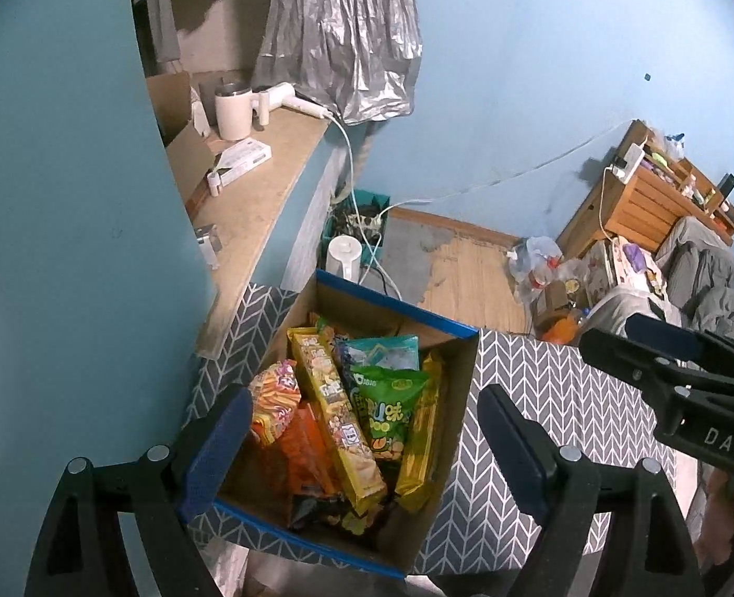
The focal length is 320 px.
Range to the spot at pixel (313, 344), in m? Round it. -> 0.37
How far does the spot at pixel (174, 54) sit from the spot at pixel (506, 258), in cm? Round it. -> 170
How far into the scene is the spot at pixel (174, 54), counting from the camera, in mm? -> 602
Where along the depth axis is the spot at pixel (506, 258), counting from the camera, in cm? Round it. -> 157
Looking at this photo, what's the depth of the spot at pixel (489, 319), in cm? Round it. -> 136
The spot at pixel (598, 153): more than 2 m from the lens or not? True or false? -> false
